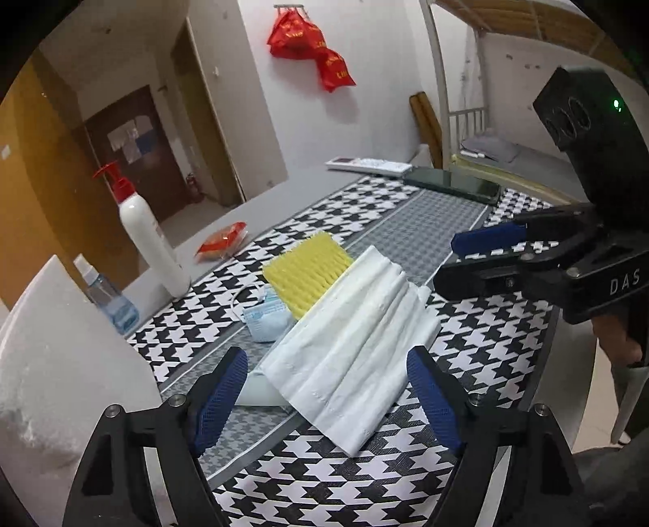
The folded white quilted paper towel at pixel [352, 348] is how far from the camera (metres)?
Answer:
0.147 m
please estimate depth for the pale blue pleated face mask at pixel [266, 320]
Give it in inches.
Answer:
8.1 in
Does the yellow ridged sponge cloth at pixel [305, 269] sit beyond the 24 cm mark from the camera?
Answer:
No
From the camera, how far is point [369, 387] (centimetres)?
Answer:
14.4 cm
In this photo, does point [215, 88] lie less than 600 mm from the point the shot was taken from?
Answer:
No
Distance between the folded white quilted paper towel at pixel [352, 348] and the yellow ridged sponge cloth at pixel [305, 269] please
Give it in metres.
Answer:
0.063 m
